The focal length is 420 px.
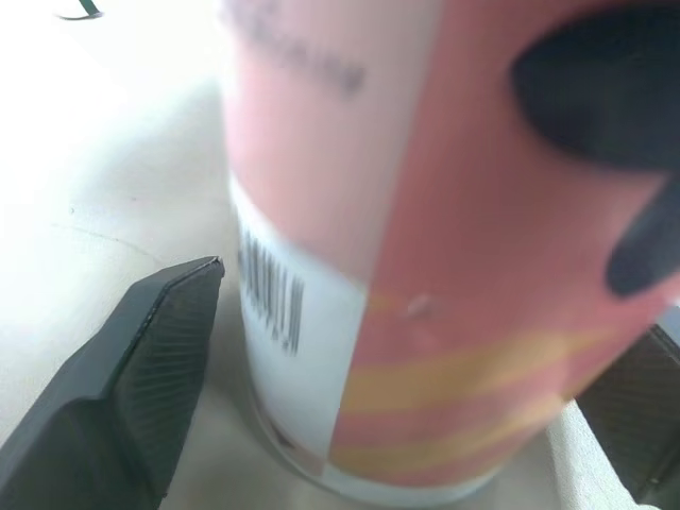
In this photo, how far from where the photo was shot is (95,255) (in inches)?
4.41

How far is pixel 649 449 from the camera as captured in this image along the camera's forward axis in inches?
2.47

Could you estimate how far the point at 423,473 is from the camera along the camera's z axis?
0.065 metres

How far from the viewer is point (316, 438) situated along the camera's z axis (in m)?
0.063

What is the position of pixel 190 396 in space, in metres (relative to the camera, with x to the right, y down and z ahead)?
(-0.026, 0.025, 0.073)

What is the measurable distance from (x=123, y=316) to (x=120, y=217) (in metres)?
0.068

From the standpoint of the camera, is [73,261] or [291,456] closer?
[291,456]

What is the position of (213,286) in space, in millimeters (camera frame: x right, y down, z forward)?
(-26, 6, 85)

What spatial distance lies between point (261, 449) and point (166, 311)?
3.4 cm

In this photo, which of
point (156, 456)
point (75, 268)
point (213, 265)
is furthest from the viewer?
point (75, 268)

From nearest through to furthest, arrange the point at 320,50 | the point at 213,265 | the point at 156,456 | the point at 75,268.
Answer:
the point at 320,50 < the point at 156,456 < the point at 213,265 < the point at 75,268

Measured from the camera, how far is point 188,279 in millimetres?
75

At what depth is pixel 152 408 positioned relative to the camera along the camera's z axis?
0.063m

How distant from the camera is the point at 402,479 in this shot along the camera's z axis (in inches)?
2.59

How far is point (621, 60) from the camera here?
0.129 feet

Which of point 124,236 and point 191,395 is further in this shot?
point 124,236

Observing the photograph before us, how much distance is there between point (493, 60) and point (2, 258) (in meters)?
0.129

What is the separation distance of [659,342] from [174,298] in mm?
76

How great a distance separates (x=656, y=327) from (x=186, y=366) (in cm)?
7.7

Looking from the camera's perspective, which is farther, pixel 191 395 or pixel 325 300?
pixel 191 395

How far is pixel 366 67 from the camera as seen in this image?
0.041 metres

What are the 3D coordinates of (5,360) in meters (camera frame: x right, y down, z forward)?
(-0.075, 0.024, 0.092)
